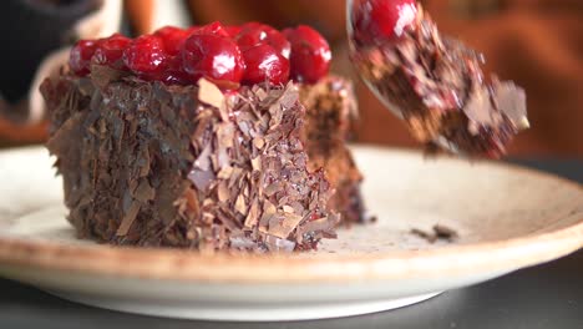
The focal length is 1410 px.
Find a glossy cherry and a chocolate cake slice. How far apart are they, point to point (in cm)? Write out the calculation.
Glossy cherry: at (212, 57), depth ~ 36.4 cm
Chocolate cake slice: at (203, 157), depth ~ 36.3 cm
Offset in the image plane ~ 2.6 cm
Depth offset = 36.4 - 36.3 = 0.1 cm
Straight-line distance = sqrt(offset in the image plane**2 + depth offset**2) = sqrt(2.6**2 + 0.1**2) = 2.6 cm
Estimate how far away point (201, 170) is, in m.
0.364
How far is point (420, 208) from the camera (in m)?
0.489
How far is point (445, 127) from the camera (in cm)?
39.6
